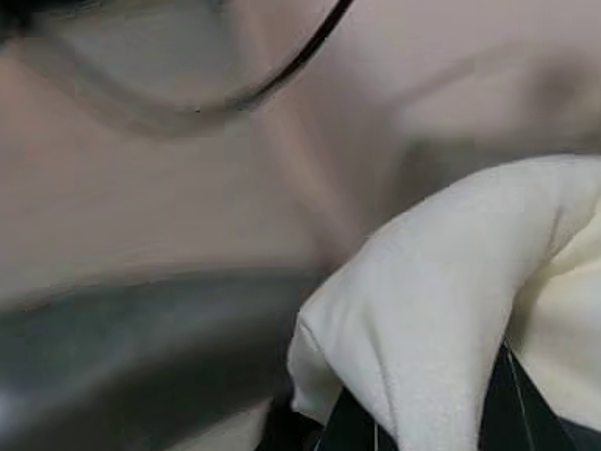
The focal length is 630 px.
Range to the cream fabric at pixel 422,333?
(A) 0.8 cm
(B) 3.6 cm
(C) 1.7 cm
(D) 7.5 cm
D

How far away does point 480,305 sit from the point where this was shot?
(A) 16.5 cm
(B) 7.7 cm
B

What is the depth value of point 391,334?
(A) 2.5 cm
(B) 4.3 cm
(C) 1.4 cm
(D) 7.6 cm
D

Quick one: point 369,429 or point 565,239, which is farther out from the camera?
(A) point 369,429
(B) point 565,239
B

